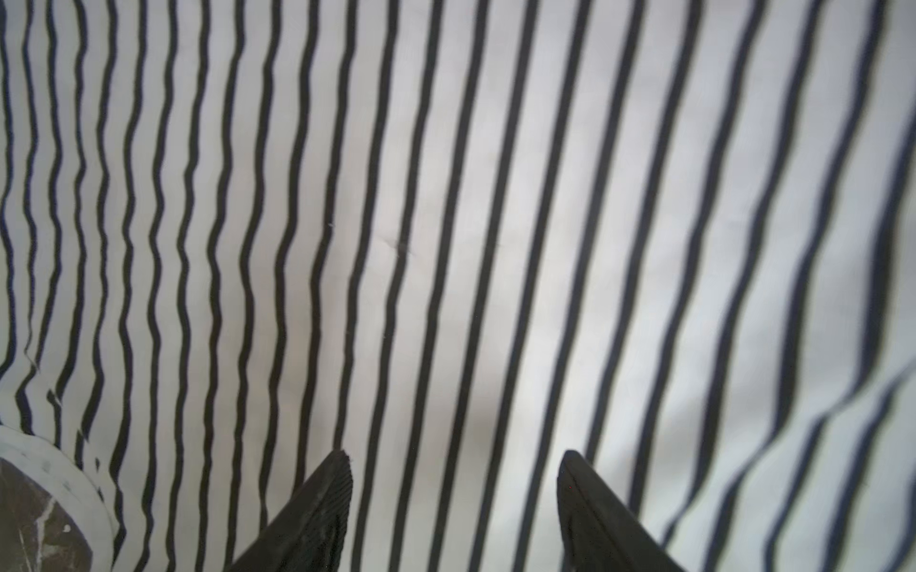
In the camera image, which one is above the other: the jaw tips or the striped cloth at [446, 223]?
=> The striped cloth at [446, 223]
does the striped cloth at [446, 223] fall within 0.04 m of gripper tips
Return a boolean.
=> False
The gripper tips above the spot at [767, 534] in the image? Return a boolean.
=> True
